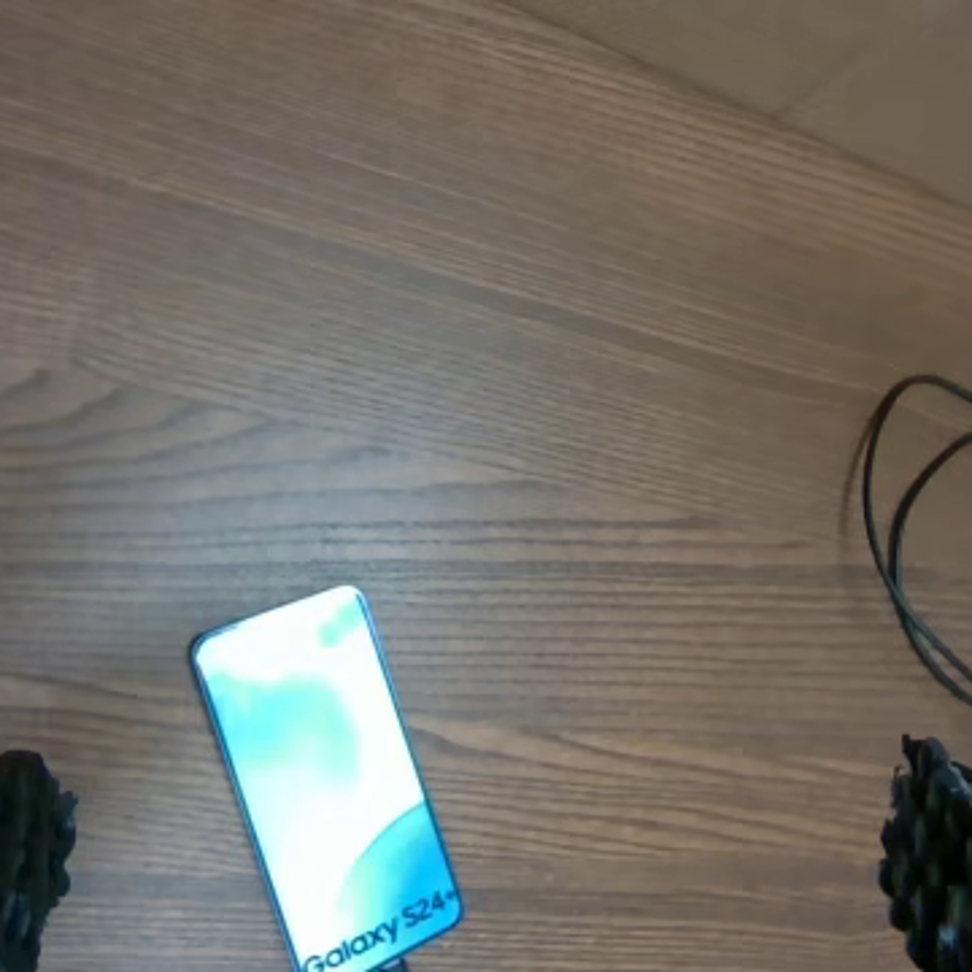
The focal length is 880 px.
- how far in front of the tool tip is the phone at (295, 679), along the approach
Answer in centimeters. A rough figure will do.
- 23 centimeters
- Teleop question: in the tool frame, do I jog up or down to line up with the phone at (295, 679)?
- down
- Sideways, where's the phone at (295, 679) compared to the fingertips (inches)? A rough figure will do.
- 3 inches to the left
